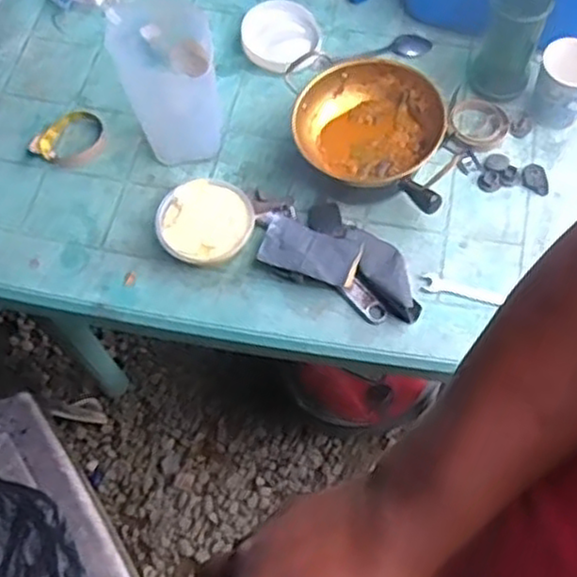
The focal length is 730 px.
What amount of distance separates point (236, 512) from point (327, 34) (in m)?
0.923

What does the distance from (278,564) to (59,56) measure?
886mm

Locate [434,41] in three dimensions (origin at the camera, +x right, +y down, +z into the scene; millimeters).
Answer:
(214, -360, 1036)

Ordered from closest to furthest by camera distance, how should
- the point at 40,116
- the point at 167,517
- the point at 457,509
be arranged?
the point at 457,509
the point at 40,116
the point at 167,517

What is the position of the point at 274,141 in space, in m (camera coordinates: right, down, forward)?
(-0.017, -0.199, 0.985)

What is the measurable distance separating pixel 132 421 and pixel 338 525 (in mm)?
1215

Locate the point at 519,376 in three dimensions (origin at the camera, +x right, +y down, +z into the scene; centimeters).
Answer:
(11.1, 4.3, 34.0)

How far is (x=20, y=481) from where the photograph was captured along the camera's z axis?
1.110 m

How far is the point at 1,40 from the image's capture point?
3.508ft

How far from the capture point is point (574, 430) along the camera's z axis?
0.335m

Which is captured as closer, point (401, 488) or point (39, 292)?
point (401, 488)

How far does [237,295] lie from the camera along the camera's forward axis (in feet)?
2.943

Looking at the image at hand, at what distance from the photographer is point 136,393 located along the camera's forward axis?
155.7 cm

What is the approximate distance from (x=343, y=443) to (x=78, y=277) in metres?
0.755

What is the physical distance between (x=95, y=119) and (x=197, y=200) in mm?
210

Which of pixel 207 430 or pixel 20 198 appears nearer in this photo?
pixel 20 198

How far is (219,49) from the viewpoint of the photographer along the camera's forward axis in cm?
104.5

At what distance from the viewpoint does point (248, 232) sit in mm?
891

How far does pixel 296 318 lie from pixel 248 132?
0.282m

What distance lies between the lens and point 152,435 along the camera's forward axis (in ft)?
5.032

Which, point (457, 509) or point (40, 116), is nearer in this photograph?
point (457, 509)

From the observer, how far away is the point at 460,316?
0.866 meters

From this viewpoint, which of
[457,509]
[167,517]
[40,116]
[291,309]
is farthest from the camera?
[167,517]
